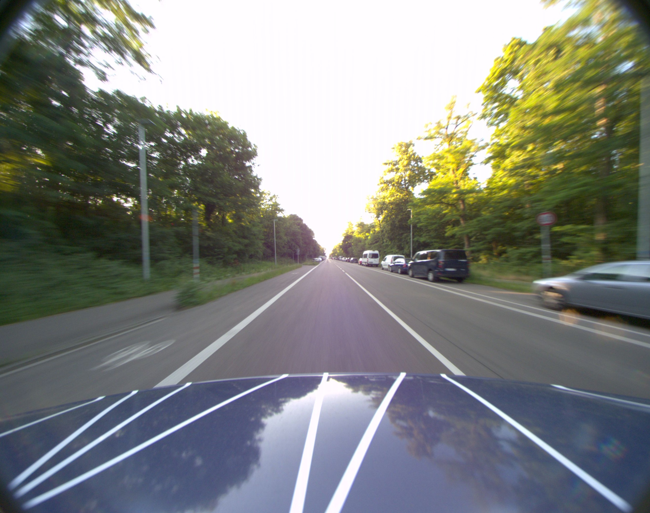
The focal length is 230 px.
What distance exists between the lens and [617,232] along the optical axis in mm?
10765

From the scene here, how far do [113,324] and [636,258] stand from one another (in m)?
21.6

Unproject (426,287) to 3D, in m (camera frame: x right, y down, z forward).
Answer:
(5.37, 1.52, 12.19)

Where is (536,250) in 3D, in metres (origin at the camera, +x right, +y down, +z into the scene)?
(14.70, -0.58, 15.95)

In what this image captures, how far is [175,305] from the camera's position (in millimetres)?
8023

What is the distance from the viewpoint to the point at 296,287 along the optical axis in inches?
504

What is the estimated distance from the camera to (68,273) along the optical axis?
8.66 metres

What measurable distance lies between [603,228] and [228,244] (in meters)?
24.9

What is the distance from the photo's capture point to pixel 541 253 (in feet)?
58.1

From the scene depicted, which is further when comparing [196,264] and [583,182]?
[196,264]

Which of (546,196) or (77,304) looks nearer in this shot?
(77,304)

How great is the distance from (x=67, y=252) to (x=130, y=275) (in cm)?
389

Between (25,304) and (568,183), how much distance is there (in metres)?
21.6

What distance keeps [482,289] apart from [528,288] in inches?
74.1

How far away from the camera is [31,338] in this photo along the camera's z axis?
513cm

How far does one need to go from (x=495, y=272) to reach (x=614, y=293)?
12920mm

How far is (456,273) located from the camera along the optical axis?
41.9 feet

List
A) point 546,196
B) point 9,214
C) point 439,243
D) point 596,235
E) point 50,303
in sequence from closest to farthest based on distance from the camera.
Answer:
point 50,303 → point 9,214 → point 596,235 → point 546,196 → point 439,243

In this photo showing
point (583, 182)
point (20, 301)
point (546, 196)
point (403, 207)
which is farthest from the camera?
point (403, 207)

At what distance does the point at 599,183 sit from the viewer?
1122cm

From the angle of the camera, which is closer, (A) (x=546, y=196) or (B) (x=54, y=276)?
(B) (x=54, y=276)

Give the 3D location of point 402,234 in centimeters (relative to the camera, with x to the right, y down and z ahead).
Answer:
(1242, -409, 3740)

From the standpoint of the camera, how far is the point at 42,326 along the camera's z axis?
6083mm
